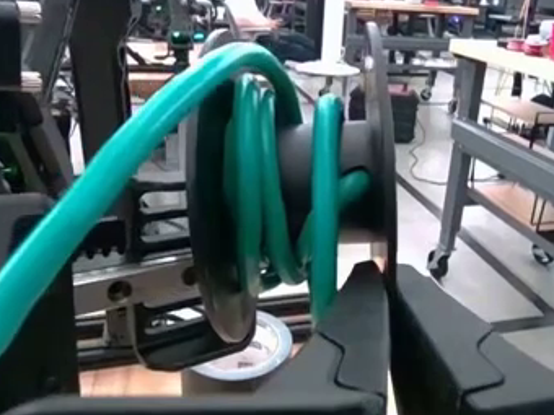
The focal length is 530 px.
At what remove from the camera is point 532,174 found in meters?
1.49

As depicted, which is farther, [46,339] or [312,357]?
[46,339]

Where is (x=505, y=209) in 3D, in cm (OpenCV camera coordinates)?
(79.7, 0.5, 175.1)

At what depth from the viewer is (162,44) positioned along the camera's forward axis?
7.331 feet

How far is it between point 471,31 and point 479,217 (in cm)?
240.0

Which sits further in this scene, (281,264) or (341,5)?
(341,5)

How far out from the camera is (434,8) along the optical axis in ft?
14.60

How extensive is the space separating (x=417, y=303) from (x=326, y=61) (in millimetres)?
3157

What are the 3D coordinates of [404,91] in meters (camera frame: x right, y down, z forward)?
(0.931, -0.839, 3.719)

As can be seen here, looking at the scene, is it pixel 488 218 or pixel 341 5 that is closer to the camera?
pixel 488 218

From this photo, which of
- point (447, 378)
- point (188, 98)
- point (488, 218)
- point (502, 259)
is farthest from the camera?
point (488, 218)

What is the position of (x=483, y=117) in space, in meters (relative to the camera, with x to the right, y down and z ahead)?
(0.761, -0.331, 1.861)

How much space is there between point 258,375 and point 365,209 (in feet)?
1.23

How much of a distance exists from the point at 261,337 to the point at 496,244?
2.22 metres

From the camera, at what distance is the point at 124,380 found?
55.5 centimetres

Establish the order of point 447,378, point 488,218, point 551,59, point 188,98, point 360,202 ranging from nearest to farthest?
1. point 447,378
2. point 188,98
3. point 360,202
4. point 551,59
5. point 488,218

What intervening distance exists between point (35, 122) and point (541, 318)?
81.33 inches

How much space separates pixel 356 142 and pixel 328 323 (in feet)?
0.16

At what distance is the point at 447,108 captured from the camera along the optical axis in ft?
15.05

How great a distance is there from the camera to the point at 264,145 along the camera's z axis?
10.8 centimetres

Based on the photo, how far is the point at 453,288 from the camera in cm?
208.7

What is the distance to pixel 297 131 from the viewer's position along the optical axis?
115 mm

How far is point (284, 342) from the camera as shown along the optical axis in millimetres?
496
